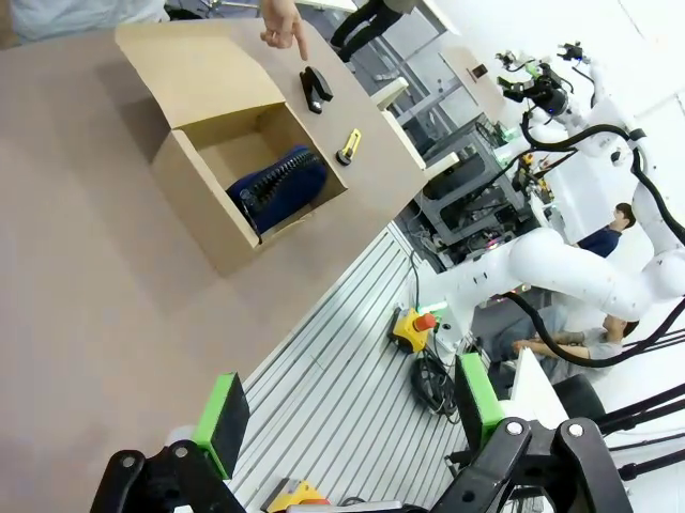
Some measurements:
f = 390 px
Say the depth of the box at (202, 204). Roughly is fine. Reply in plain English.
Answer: The box at (202, 204) lies at roughly 45 centimetres from the camera.
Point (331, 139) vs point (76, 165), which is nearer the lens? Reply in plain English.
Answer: Of point (331, 139) and point (76, 165), the lower depth value goes to point (76, 165).
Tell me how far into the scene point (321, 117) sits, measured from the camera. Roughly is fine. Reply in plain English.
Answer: The depth of point (321, 117) is 82 centimetres.
